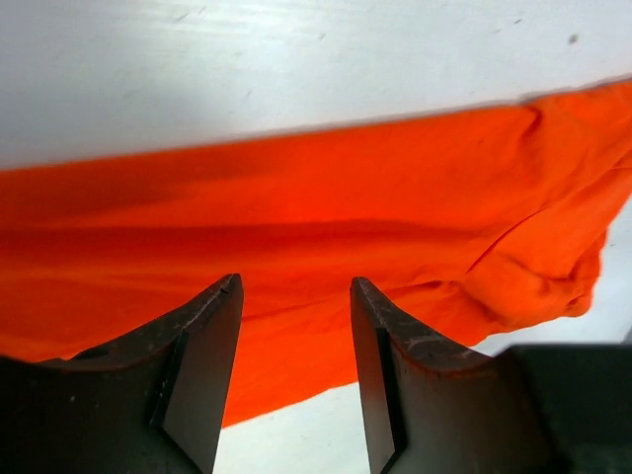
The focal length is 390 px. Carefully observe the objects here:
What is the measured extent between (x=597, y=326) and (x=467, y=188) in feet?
1.36

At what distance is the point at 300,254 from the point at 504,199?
149mm

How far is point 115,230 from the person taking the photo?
0.18 metres

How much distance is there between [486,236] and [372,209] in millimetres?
92

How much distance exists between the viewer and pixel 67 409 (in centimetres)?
5.0

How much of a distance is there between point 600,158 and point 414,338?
29.0 centimetres

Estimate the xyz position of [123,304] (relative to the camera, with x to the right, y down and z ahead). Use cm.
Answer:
(-9.6, 3.3, 20.0)

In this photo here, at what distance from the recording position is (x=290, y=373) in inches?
11.13

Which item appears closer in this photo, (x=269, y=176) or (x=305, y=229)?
(x=269, y=176)

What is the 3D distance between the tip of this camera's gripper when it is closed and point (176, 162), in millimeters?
80

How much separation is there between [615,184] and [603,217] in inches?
1.40

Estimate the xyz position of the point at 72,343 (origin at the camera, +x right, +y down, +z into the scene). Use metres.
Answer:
(-0.120, 0.052, 0.195)

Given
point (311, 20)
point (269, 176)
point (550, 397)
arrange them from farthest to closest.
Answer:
point (269, 176) > point (311, 20) > point (550, 397)

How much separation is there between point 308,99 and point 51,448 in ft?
0.58

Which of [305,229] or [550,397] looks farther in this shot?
[305,229]

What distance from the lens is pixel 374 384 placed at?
0.309ft

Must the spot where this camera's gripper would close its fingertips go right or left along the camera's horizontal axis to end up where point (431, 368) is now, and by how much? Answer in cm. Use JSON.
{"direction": "right", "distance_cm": 2.3}

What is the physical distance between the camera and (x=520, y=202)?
27.0cm

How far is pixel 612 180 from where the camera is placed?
308mm

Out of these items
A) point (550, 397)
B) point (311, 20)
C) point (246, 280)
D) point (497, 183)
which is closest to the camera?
point (550, 397)

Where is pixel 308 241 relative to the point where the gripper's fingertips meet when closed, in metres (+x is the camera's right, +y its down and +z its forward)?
(0.005, -0.016, 0.079)

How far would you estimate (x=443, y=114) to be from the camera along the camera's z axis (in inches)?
9.17

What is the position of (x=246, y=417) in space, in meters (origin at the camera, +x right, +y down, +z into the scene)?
(-0.046, 0.130, 0.285)

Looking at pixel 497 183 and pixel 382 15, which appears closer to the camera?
pixel 382 15

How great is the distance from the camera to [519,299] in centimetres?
30.1

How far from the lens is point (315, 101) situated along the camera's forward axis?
19.4 cm

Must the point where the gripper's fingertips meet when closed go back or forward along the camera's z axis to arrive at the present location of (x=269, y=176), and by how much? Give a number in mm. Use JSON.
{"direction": "forward", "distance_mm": 50}
